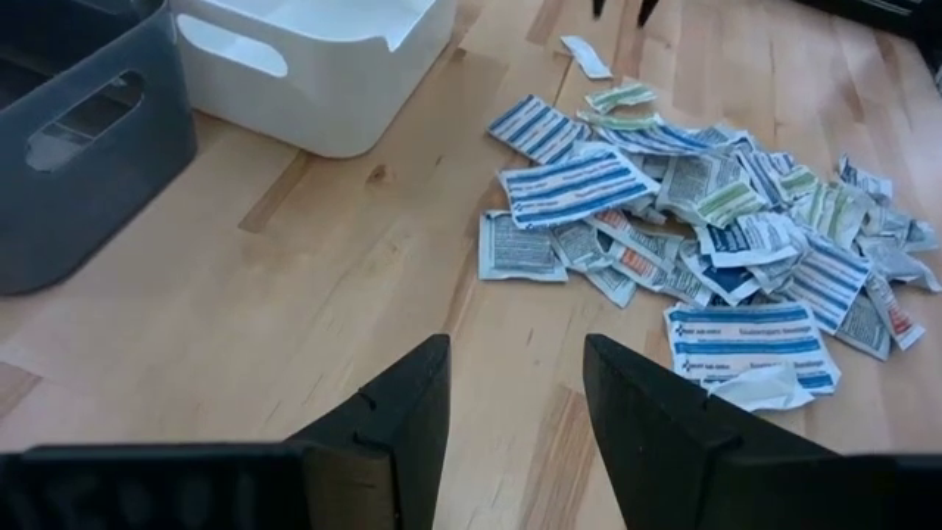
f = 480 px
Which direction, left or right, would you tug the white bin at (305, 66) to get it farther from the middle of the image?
Left.
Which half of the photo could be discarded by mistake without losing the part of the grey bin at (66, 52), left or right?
Right.
